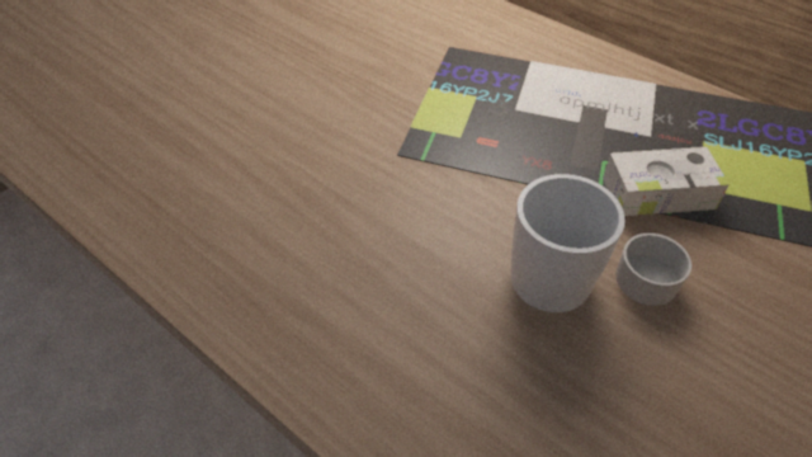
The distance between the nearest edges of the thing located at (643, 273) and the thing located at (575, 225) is 2.0 centimetres.
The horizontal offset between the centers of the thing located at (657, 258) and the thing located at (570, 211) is 9.2 centimetres.
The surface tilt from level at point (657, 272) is 0°.
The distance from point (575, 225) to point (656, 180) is 11.3 centimetres.
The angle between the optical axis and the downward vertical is 41°.
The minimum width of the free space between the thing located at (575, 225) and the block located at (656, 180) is 7.2 centimetres.
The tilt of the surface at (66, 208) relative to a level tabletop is 0°.
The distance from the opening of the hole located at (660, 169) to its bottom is 0.6 centimetres.
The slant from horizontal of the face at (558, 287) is 86°.
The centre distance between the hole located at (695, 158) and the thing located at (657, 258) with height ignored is 14.8 centimetres.
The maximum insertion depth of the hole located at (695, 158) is 1.1 centimetres.
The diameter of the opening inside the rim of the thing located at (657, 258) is 5.6 centimetres.
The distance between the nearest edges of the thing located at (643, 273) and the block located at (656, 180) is 5.1 centimetres.
